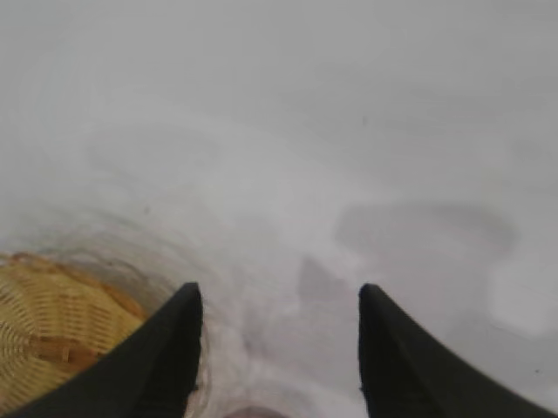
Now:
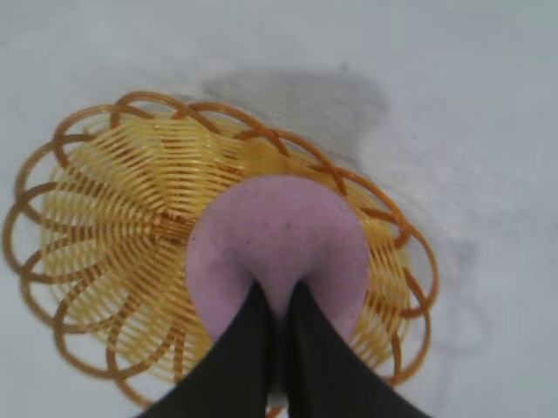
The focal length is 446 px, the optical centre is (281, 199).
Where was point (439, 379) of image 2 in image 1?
out of view
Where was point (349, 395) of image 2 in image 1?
on the gripper
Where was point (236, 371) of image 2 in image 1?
on the gripper
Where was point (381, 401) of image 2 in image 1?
on the gripper
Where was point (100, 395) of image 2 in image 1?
out of view
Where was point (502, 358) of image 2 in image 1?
out of view
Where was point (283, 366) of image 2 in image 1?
on the gripper
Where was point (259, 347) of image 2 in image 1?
on the gripper
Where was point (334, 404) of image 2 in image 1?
on the gripper
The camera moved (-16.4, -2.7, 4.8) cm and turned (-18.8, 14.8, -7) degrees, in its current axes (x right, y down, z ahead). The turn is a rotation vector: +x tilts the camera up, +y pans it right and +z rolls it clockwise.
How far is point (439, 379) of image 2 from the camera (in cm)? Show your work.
Same point in image 1: out of view, so can't triangulate
Depth by eye ≈ 21.8 cm
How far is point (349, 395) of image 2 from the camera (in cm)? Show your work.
Same point in image 1: it moves with the camera, so can't triangulate
Depth by eye ≈ 7.1 cm
